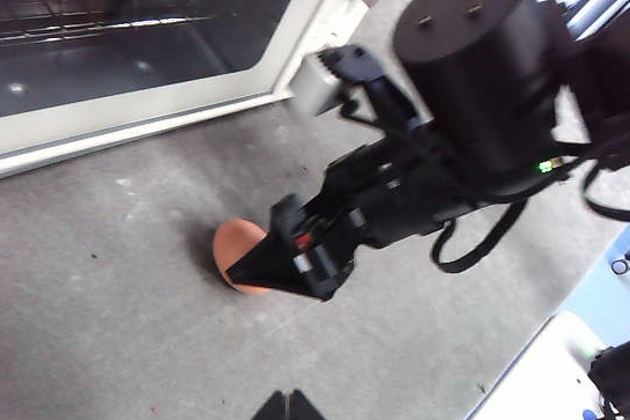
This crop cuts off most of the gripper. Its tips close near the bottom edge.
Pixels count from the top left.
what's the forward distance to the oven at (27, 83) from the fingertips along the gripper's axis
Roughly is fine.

Around 20 centimetres.

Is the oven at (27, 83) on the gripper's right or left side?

Left.

